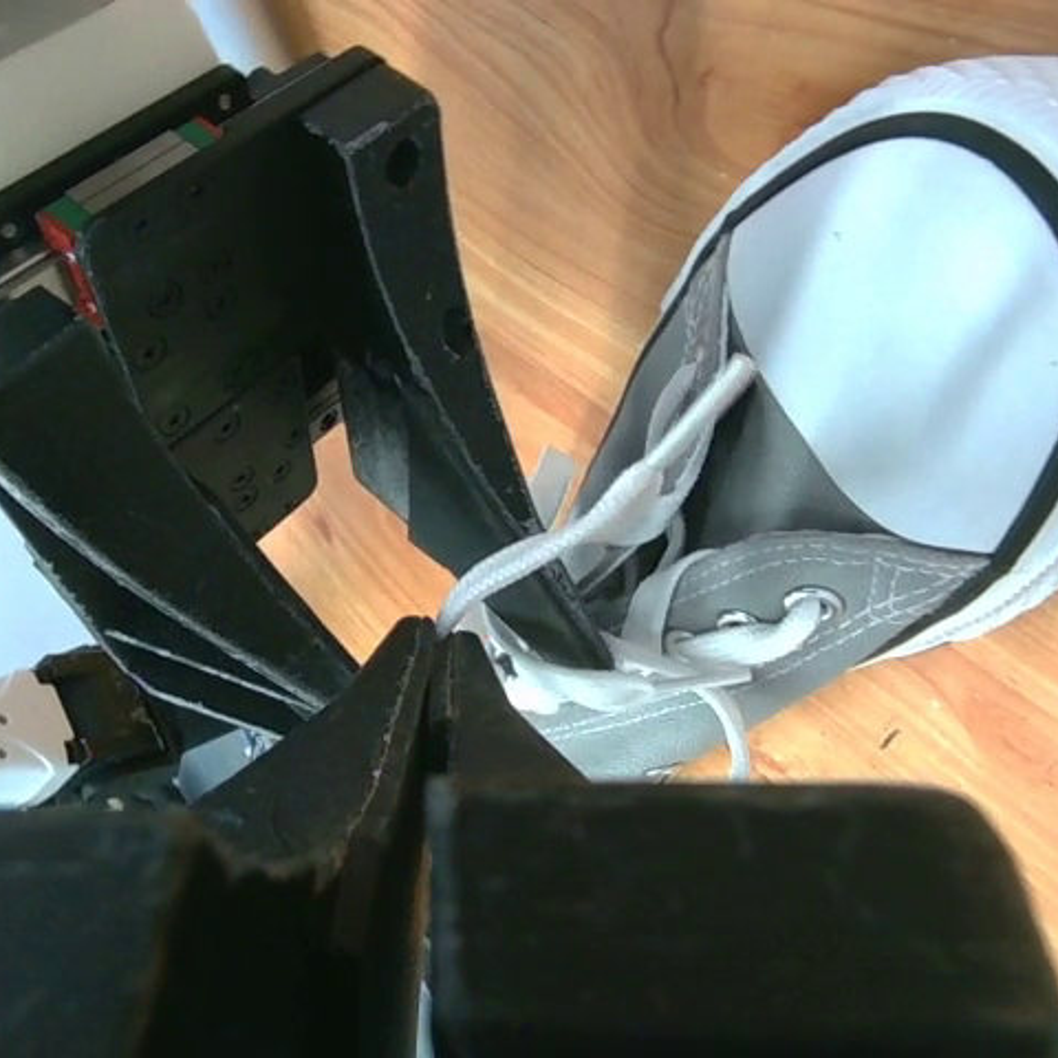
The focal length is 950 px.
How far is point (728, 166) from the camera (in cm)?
20.7
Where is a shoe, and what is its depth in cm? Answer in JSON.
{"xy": [935, 358], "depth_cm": 13.4}
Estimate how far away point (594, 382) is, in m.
0.267
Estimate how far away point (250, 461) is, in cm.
19.0
